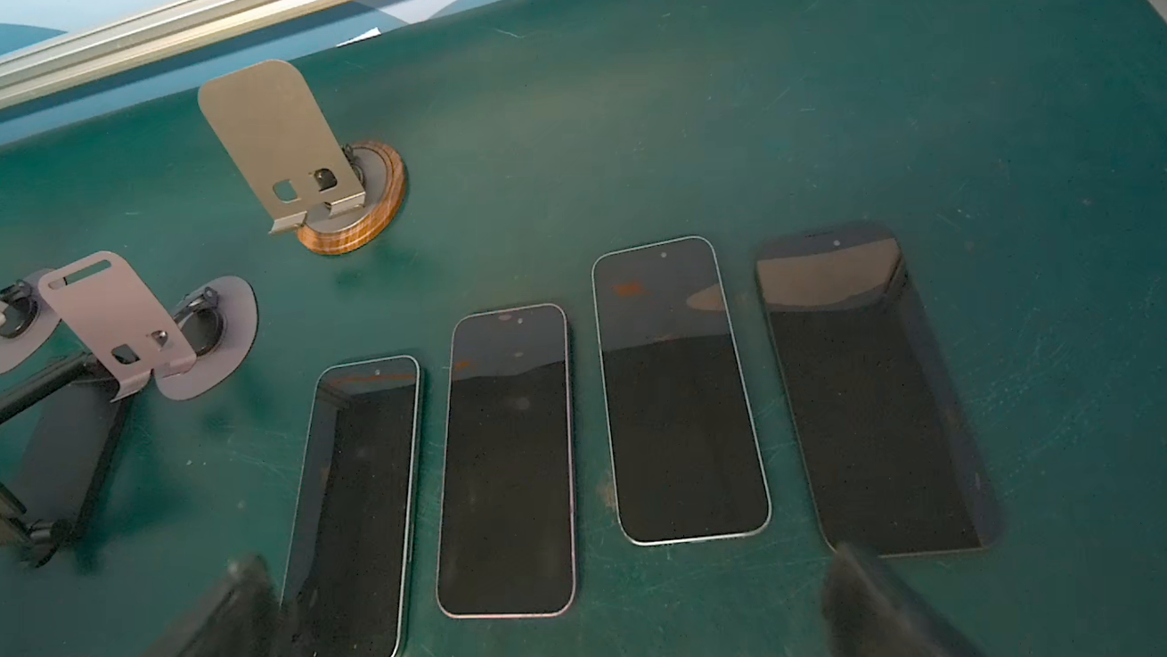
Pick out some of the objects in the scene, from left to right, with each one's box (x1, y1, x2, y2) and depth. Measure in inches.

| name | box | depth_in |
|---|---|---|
| black smartphone | [437, 304, 575, 617] | 11.6 |
| black smartphone | [593, 237, 771, 545] | 11.4 |
| black smartphone | [756, 223, 1001, 554] | 10.5 |

